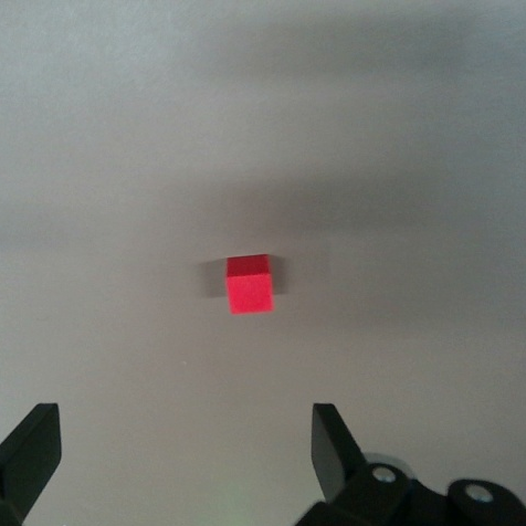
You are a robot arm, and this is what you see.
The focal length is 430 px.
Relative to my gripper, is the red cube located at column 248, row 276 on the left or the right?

right

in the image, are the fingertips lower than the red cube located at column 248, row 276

yes

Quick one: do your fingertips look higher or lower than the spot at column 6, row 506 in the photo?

higher

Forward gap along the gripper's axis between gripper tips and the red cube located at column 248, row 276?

17.4 centimetres

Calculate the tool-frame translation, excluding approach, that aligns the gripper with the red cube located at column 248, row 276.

right: 3.7 centimetres, then up: 4.2 centimetres

